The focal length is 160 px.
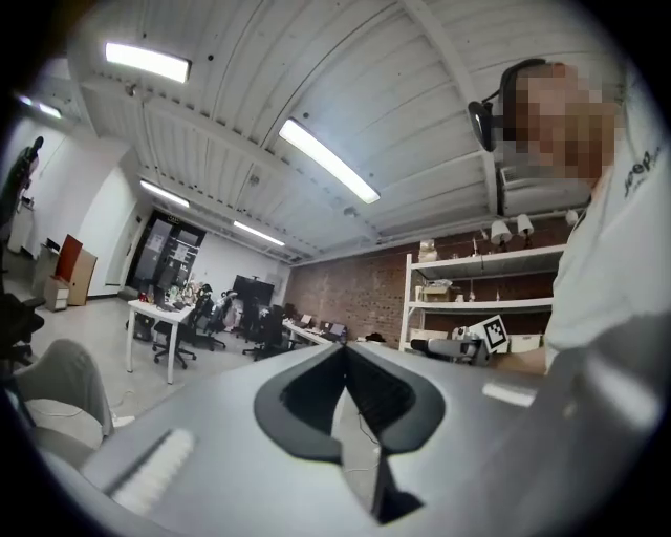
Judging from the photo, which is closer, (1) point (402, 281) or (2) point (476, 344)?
(2) point (476, 344)

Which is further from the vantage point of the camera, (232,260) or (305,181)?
(232,260)

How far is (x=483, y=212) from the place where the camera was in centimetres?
186.2

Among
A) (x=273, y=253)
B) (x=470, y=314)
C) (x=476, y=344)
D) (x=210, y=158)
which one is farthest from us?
(x=273, y=253)

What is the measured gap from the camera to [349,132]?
1.343 meters

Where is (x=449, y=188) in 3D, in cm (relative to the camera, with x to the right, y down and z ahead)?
(141.9, -99.3, 170.2)

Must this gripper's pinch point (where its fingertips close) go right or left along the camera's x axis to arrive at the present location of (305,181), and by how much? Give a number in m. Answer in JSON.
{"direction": "left", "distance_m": 0.486}

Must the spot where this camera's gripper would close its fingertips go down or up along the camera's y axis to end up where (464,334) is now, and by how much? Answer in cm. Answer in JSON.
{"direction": "down", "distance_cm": 10.2}

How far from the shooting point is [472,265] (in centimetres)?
132.3

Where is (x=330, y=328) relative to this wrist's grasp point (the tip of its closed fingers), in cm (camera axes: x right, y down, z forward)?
(-19.1, 122.7, 290.0)

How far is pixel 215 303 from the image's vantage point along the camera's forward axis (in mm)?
2597

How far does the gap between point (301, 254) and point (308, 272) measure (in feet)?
1.981

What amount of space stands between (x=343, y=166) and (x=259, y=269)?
415.7cm

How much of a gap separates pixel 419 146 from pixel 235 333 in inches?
217.02

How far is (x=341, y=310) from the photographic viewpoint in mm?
3180

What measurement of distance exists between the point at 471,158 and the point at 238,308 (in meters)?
5.736

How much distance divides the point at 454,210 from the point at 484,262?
3.908 feet

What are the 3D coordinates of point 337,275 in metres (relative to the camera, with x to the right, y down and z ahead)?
(-0.068, 0.251, 3.670)

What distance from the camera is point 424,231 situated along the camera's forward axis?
2385 millimetres

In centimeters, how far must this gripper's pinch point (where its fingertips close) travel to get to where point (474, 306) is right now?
161.1

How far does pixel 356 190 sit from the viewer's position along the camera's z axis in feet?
5.394

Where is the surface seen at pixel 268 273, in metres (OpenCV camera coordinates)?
(-2.241, 0.274, 4.736)

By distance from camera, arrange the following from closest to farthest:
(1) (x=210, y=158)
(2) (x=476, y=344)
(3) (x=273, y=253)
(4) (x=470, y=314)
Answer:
1. (2) (x=476, y=344)
2. (4) (x=470, y=314)
3. (1) (x=210, y=158)
4. (3) (x=273, y=253)

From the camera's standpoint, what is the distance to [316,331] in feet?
10.267

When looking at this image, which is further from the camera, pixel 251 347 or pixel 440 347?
pixel 251 347

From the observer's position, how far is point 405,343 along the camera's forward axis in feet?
4.774

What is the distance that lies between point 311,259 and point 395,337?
316.3 centimetres
